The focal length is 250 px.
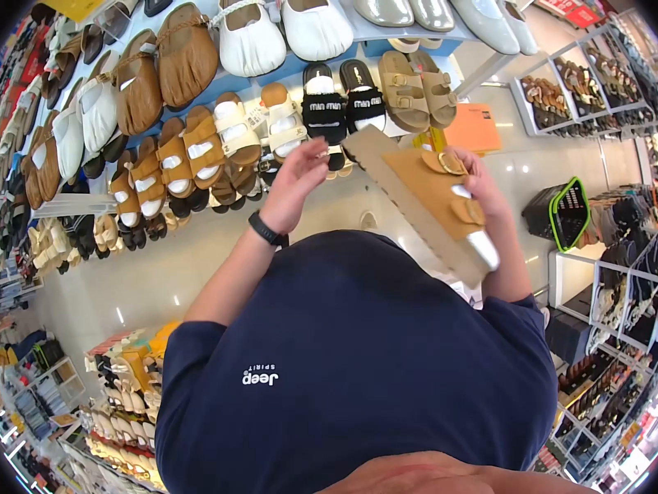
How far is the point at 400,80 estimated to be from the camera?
50.4 cm

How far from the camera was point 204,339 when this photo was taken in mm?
308

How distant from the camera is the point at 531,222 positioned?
1.680 m

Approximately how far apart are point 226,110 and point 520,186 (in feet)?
7.855

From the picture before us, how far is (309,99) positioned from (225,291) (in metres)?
0.466

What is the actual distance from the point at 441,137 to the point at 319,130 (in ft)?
1.866

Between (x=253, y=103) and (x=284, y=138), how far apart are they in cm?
17.9

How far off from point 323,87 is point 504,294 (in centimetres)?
58.1

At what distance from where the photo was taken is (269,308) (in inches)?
11.86

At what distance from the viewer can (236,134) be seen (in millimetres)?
552

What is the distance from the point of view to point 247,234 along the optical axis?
363mm

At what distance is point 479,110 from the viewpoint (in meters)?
0.848

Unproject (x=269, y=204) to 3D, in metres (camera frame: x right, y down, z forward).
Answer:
(-0.085, -0.061, 0.353)

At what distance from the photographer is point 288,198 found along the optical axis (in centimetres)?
33.3

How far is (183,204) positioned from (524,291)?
116.8 cm

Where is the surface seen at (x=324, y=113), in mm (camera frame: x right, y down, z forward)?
(-13, -325, 554)

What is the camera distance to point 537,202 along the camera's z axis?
1673mm

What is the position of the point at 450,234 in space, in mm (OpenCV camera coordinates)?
(117, -13, 224)
